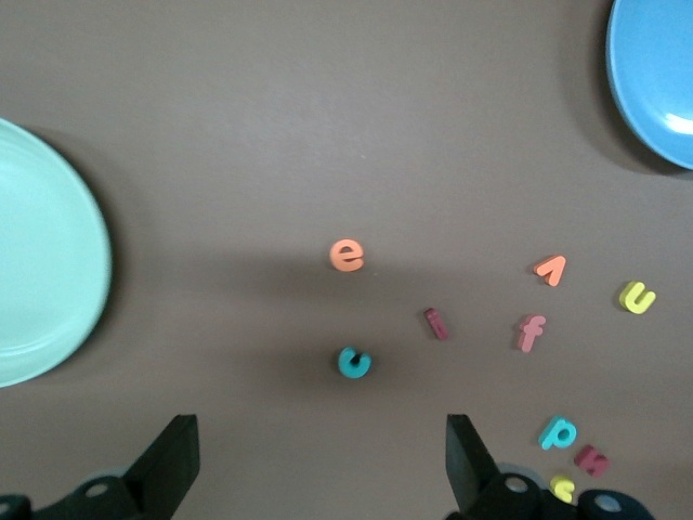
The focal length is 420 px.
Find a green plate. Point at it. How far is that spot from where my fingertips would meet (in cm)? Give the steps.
Where the fingertips would meet: at (323, 423), depth ≈ 16.4 cm
Green plate: at (54, 235), depth ≈ 30.7 cm
Ahead = object depth - fingertip depth = 30.7 - 16.4 = 14.3 cm
Right of the fingertips ≈ -20.7 cm
Down from the fingertips ≈ -8.4 cm
Distance = sqrt(ahead^2 + right^2 + down^2) = sqrt(14.3^2 + (-20.7)^2 + (-8.4)^2) = 26.5 cm
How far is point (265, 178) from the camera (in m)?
0.322
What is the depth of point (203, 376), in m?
0.340
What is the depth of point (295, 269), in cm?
33.4
